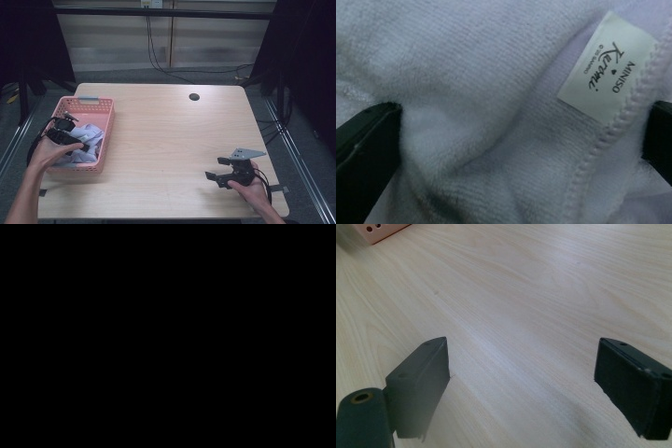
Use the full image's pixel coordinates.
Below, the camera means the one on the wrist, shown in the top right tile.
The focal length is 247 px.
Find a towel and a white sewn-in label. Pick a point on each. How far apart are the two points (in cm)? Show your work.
Towel: at (485, 97), depth: about 7.8 cm
White sewn-in label: at (607, 68), depth: about 8.5 cm
Difference across the image: about 4.3 cm
Depth difference = 8.5 - 7.8 = 0.7 cm
Distance = sqrt(difference across the image^2 + depth difference^2) = sqrt(4.3^2 + 0.7^2) = 4.4 cm
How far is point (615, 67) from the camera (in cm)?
8.5
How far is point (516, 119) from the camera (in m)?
0.086
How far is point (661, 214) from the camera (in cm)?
10.1
